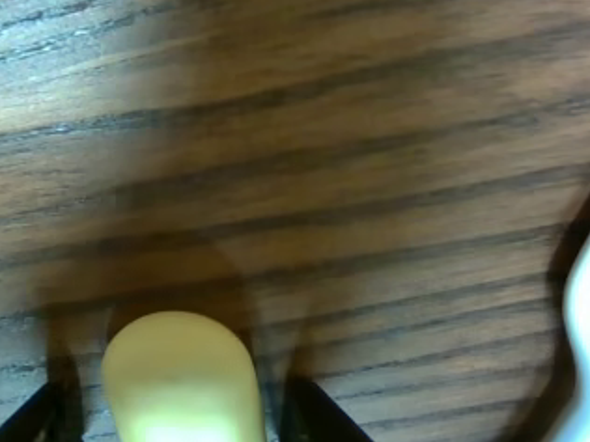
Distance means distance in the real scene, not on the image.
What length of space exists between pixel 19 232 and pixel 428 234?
0.06m

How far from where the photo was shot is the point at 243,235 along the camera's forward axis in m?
0.08

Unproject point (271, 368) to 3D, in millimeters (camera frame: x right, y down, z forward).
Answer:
(-4, 23, 95)

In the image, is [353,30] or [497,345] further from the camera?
[497,345]

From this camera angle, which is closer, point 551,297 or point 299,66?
point 299,66

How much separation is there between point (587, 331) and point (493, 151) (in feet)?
0.10

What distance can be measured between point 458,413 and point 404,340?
0.058 feet

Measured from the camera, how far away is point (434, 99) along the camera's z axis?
0.08 meters

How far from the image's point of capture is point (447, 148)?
8.4 centimetres

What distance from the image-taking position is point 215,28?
7.2 cm

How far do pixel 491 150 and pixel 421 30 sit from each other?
0.02m

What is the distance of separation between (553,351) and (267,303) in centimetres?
4.5

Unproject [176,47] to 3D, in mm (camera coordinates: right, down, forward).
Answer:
(-14, -21, 72)

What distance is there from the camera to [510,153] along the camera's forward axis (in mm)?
86

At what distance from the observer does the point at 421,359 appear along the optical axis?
0.10 m

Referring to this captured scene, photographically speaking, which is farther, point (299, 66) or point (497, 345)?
point (497, 345)

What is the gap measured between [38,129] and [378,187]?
45 mm

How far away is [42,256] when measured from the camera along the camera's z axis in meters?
0.08

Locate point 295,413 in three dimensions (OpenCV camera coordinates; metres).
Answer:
(0.000, 0.026, 0.086)

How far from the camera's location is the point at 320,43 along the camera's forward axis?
0.246 feet

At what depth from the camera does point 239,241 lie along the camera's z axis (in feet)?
0.28
